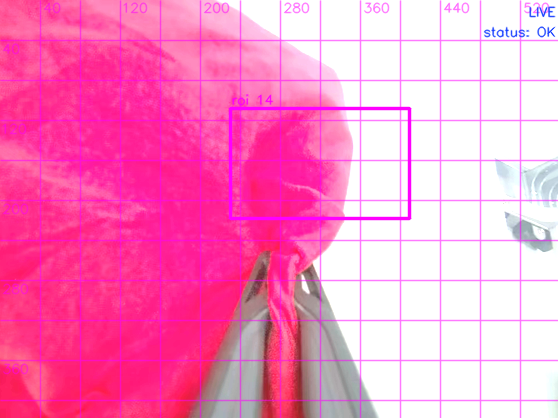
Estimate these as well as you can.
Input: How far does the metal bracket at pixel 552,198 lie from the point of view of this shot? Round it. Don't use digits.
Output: seventy-seven centimetres
